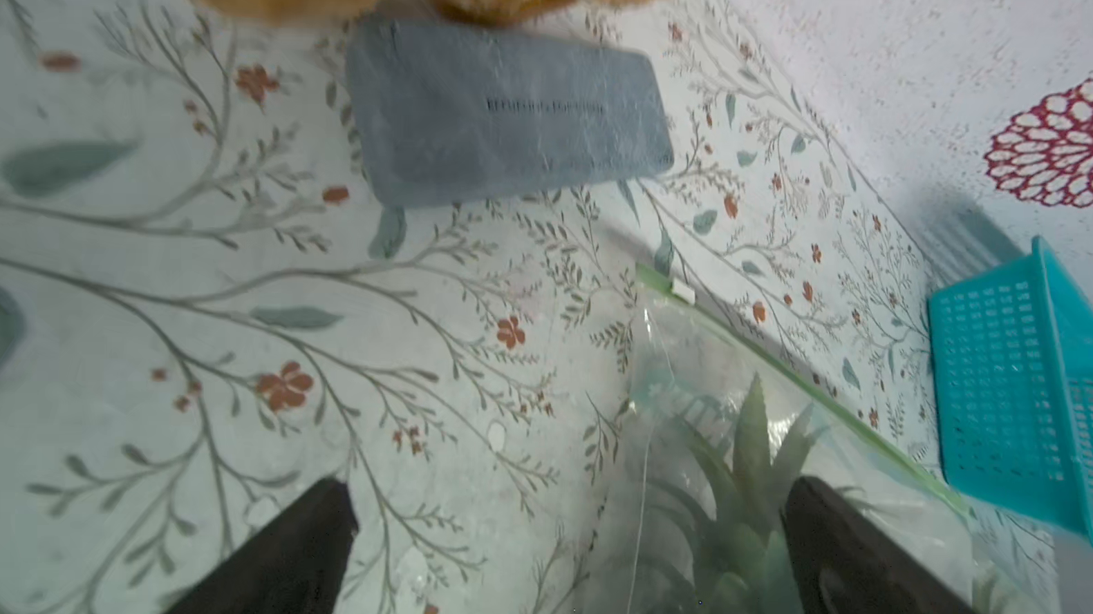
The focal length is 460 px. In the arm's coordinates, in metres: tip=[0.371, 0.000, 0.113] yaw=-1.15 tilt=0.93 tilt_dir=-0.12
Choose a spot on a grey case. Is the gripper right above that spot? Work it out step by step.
Grey case: at (485, 112)
Going straight down, the gripper lands at: (419, 448)
Error right in the image ≈ 0.006 m
Error up in the image ≈ 0.126 m
Image right, in the arm's axes = (cos(yaw), sin(yaw)) = (cos(-1.15), sin(-1.15)) = (0.408, -0.913)
Image up, in the arm's axes = (-sin(yaw), cos(yaw)) = (0.913, 0.408)
Move = error right × image right + error up × image up = 0.006 × (0.408, -0.913) + 0.126 × (0.913, 0.408) = (0.117, 0.046) m
Goal = tip + move = (0.371, 0.000) + (0.117, 0.046) = (0.488, 0.046) m
Length of the move = √(0.117² + 0.046²) = 0.126 m
Lined up (within 0.02 m)? 0.126 ≥ 0.02, so no
